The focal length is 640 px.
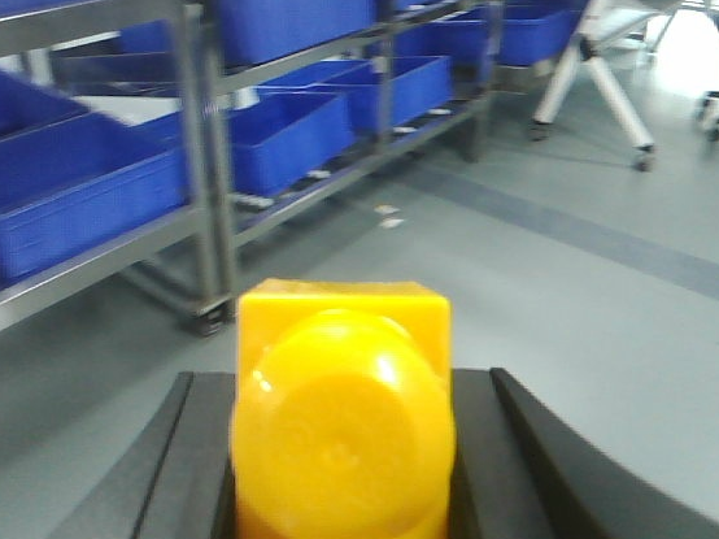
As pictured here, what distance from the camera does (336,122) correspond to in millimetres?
1997

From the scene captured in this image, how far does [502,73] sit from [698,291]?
1.120 metres

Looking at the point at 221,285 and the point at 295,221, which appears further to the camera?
the point at 295,221

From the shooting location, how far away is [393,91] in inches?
83.99

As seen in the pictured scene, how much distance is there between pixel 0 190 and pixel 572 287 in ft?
5.094

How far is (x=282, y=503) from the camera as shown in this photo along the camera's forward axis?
80mm

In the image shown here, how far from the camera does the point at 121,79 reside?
1587 mm

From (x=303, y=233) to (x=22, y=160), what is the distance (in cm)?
92.2

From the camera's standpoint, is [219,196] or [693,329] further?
[693,329]

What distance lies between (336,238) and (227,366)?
68.0 centimetres

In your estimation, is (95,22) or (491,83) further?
(491,83)

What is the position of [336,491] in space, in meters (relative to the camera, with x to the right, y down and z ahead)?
(-0.003, 0.027, 0.079)

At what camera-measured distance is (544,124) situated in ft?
9.123

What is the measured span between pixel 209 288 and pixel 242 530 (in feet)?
5.269

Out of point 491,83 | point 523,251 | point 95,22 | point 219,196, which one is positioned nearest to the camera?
point 95,22

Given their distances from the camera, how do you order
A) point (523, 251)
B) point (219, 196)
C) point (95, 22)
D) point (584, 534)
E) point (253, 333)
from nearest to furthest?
point (584, 534)
point (253, 333)
point (95, 22)
point (219, 196)
point (523, 251)

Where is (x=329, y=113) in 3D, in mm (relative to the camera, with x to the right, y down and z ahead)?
(-94, -477, 1947)

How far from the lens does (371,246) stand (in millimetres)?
2105

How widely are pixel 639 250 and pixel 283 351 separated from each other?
2236 mm

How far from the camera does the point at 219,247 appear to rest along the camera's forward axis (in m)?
1.608

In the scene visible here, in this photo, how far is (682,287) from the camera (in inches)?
76.93

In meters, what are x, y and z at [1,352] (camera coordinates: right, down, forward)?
(-0.921, 0.214, 1.649)

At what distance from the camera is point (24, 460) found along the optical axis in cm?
137.4
